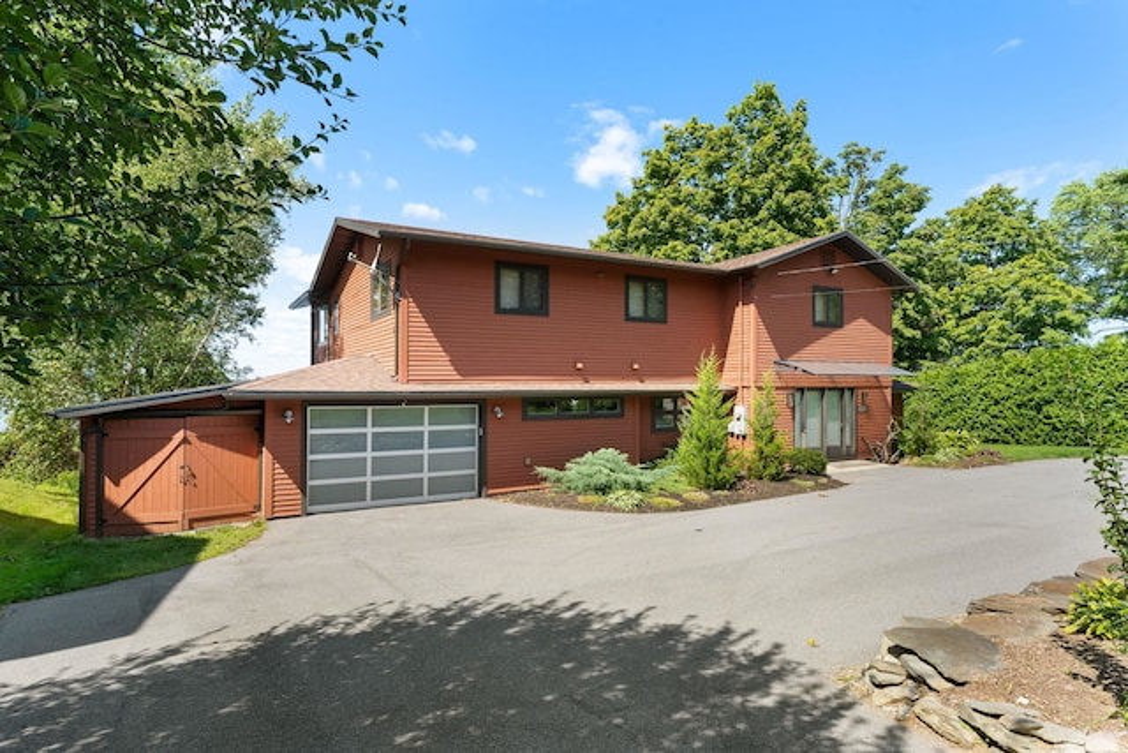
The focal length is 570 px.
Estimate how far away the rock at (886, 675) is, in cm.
445.7
